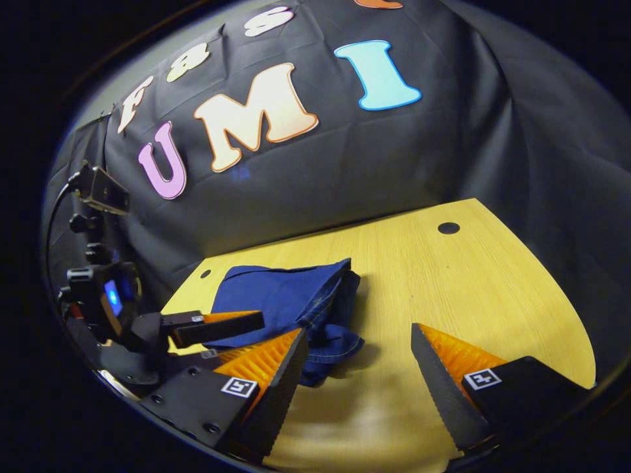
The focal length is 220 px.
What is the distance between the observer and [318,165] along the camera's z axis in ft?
1.944

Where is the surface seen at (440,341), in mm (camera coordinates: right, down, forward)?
(75, 77, 99)

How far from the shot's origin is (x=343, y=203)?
0.644 m

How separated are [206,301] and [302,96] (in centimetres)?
77.9

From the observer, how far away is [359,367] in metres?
0.261

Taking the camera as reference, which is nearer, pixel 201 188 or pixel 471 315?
pixel 471 315

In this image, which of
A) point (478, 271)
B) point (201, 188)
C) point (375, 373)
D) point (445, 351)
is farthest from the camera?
point (201, 188)

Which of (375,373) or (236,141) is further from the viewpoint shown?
(236,141)

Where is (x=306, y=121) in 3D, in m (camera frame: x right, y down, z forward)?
(-0.043, -0.376, 0.525)

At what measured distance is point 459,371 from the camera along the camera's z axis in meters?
0.064

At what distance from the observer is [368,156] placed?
0.543 metres

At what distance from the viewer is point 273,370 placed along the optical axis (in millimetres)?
91

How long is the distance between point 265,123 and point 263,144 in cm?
8.0

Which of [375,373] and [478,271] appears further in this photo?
[478,271]

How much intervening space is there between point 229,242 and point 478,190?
3.110ft

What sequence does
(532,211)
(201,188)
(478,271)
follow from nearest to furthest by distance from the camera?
(478,271)
(532,211)
(201,188)

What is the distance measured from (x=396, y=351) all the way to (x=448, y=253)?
0.271 metres

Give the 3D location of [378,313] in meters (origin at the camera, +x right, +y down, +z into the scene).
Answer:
(0.110, 0.157, 0.343)

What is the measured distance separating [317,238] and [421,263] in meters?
0.371

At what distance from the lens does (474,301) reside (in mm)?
263

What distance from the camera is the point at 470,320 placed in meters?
0.238

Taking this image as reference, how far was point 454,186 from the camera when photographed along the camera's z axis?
1.739 ft

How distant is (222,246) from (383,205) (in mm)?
672
